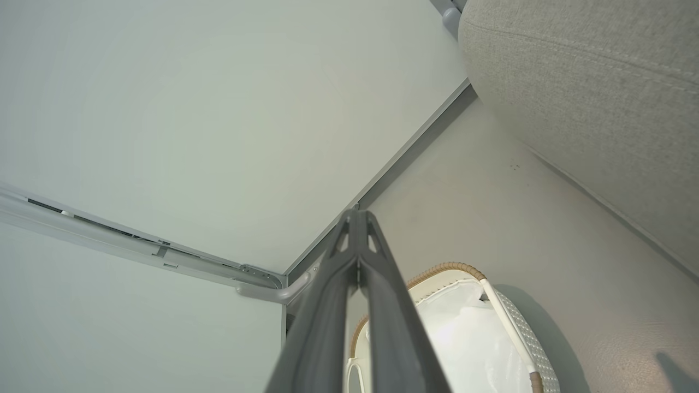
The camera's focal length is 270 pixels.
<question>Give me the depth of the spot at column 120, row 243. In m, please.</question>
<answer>Estimated at 0.730m.</answer>
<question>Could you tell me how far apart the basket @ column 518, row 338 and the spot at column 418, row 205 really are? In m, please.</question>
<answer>Roughly 0.460m in a straight line.</answer>
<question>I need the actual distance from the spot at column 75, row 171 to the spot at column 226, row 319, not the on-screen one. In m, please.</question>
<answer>About 0.553m.</answer>
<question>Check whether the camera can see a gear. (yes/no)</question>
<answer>no</answer>
